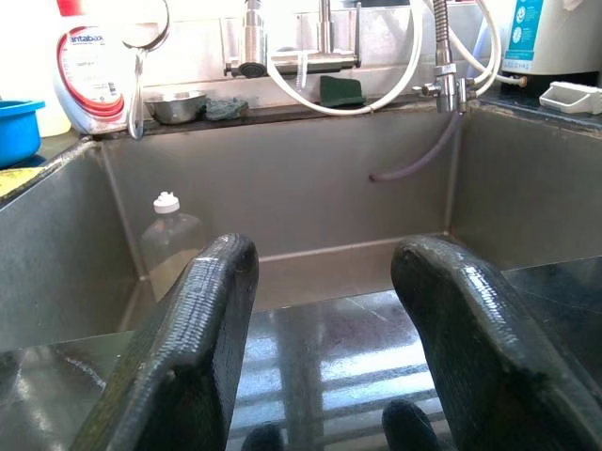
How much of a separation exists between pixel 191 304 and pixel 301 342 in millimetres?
63

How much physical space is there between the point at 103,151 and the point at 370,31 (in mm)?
399

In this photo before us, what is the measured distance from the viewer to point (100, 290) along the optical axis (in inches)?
16.85

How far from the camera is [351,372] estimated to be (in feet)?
0.35

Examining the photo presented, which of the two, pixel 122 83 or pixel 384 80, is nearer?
pixel 122 83

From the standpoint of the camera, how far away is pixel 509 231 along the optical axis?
484 millimetres

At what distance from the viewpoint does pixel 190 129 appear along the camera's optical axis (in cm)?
50.0

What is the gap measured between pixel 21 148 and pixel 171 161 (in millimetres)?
176

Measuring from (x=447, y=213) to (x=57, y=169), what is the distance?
53.6cm

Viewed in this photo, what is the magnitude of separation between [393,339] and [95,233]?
421mm

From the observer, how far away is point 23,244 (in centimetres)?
30.2

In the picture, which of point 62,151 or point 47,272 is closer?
point 47,272

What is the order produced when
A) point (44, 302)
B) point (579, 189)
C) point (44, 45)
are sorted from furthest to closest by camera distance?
point (44, 45)
point (579, 189)
point (44, 302)

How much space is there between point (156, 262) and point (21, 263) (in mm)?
169

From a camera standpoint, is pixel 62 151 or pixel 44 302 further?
pixel 62 151

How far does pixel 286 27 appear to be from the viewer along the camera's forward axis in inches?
20.72

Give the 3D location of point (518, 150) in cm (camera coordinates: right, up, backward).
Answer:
(26.1, 8.5, -45.3)

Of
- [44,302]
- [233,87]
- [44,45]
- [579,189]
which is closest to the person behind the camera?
[44,302]

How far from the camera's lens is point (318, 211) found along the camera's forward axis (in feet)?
1.92

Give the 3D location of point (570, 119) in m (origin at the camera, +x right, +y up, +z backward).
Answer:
(0.277, 0.104, -0.388)

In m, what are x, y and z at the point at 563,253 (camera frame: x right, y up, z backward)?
(0.281, -0.035, -0.404)

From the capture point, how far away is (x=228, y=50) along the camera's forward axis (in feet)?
1.67

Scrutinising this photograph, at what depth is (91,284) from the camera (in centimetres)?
41.2
